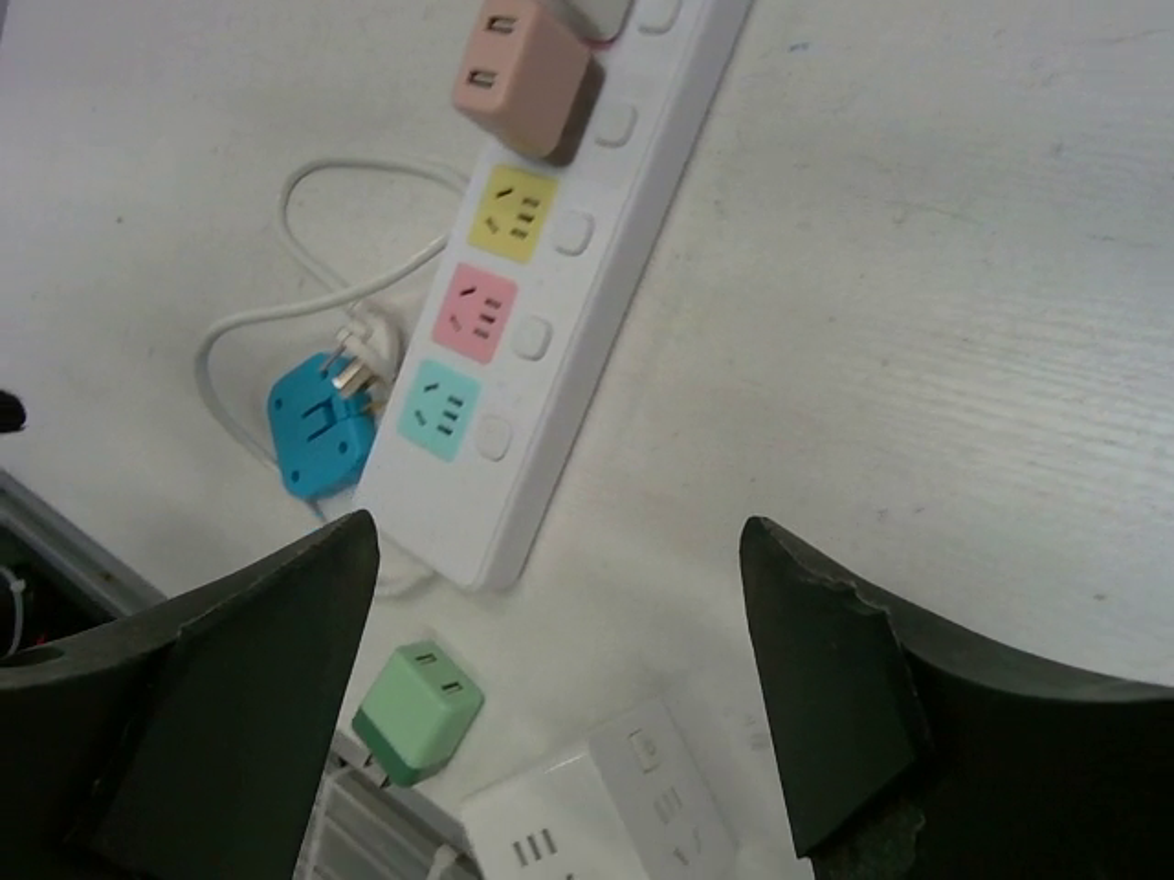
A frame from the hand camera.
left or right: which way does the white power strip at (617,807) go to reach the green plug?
left
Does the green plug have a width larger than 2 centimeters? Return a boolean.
True
